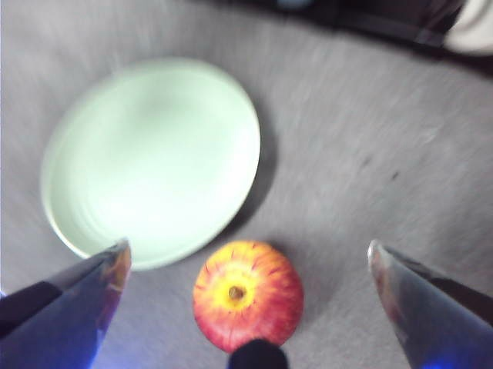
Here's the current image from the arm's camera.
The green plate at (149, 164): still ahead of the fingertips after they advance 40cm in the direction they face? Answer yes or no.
No.
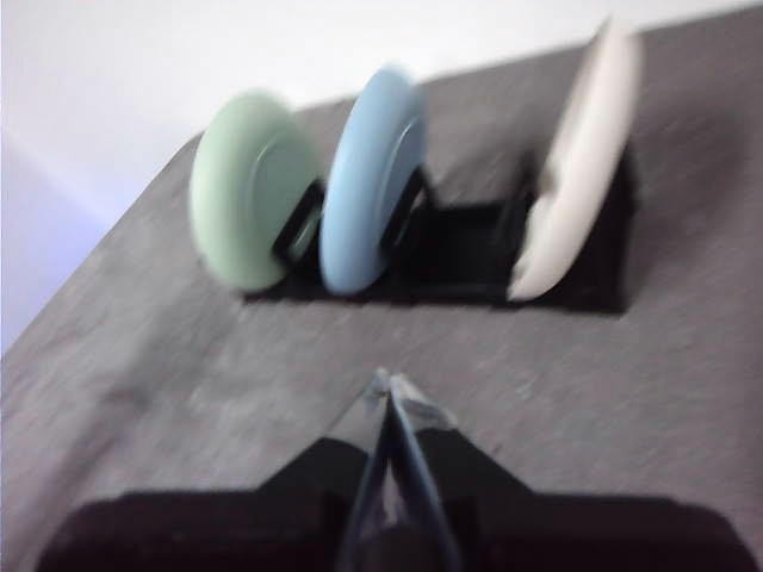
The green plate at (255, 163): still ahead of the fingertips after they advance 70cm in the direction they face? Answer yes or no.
No.
